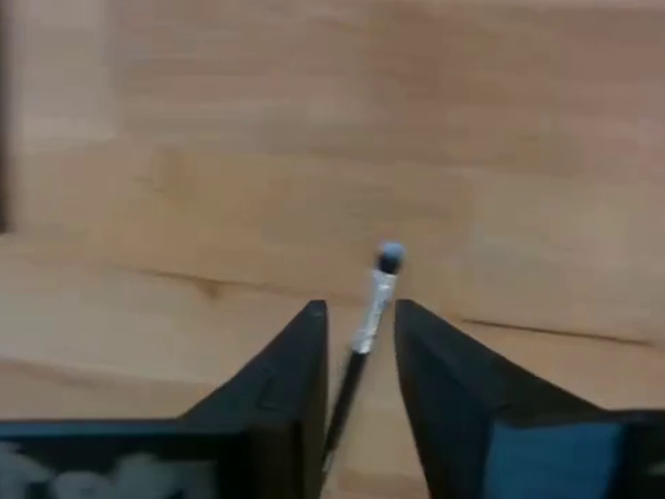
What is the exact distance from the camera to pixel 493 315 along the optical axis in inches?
6.30

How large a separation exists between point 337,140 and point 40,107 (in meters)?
0.101

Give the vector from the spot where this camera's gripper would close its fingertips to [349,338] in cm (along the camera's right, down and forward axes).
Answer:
(-0.3, 1.6, 6.0)

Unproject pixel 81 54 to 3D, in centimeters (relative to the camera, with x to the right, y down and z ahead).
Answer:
(-8.0, -6.2, 14.1)

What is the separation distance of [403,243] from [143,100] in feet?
0.320

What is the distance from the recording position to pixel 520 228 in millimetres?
148

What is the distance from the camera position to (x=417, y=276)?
15.8 centimetres

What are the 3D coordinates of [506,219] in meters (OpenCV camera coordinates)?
(0.056, -0.010, 0.147)

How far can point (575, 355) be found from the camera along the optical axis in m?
0.163

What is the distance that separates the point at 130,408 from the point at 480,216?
164 millimetres

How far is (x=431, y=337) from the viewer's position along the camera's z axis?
8.4cm

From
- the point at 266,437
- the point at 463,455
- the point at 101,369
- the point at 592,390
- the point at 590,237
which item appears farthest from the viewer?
the point at 101,369

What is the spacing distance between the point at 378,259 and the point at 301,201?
33mm

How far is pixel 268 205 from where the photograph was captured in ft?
0.505

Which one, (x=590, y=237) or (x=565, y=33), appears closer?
(x=565, y=33)

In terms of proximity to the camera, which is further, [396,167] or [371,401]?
[371,401]

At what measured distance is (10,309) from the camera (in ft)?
0.595

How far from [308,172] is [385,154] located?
0.085 ft

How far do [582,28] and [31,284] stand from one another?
210 mm

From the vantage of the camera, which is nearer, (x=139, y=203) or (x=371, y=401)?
(x=139, y=203)

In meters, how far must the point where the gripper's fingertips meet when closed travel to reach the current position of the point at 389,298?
0.054

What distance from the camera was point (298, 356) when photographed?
75 mm

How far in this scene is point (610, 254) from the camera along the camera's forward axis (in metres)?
0.148

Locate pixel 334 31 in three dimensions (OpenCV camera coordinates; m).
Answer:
(0.001, -0.064, 0.132)

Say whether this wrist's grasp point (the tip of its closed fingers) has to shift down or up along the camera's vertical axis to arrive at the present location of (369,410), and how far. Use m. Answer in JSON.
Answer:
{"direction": "down", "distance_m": 0.047}

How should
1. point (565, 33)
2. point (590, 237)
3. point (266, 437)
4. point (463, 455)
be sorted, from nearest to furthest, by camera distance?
1. point (266, 437)
2. point (463, 455)
3. point (565, 33)
4. point (590, 237)

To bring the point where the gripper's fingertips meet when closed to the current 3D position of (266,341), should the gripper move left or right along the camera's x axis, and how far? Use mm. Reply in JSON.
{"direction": "left", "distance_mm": 34}
